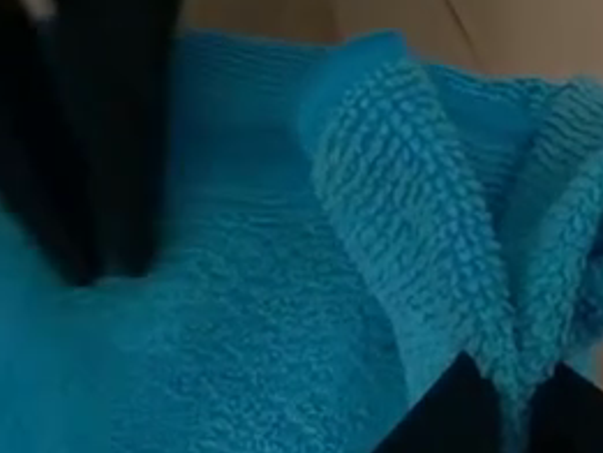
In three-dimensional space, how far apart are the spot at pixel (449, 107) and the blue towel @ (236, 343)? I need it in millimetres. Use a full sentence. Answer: Measured point to point, the spot at pixel (449, 107) and the blue towel @ (236, 343) are 59 millimetres apart.
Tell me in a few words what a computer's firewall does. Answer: Filters network traffic
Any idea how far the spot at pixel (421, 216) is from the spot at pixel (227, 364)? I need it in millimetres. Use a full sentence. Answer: Going straight from the spot at pixel (421, 216) to the spot at pixel (227, 364) covers 54 millimetres.
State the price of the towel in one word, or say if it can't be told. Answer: Unknown
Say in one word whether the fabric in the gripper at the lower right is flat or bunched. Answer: Bunched
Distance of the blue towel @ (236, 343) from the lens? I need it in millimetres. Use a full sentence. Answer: The blue towel @ (236, 343) is at a depth of 143 millimetres.
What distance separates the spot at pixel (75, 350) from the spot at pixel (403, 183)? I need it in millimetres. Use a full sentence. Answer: Going straight from the spot at pixel (75, 350) to the spot at pixel (403, 183) covers 78 millimetres.
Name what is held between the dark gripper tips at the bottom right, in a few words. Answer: Part of a blue towel
